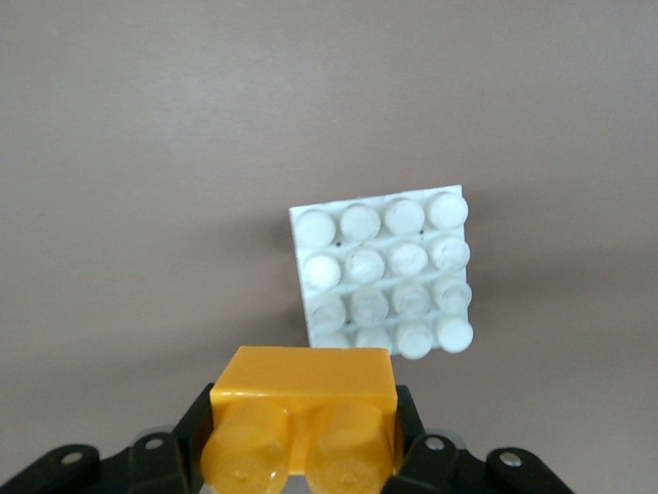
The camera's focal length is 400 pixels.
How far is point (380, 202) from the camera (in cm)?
29.2
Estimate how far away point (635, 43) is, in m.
0.287
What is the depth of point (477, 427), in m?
0.353
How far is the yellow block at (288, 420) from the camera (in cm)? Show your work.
Real span: about 6.0 cm
Endpoints: (214, 420), (394, 420)
Apparent span = 394 - 214 = 180 px
Distance = focal length * real span / apparent span = 400 * 6.0 / 180 = 13.3 cm
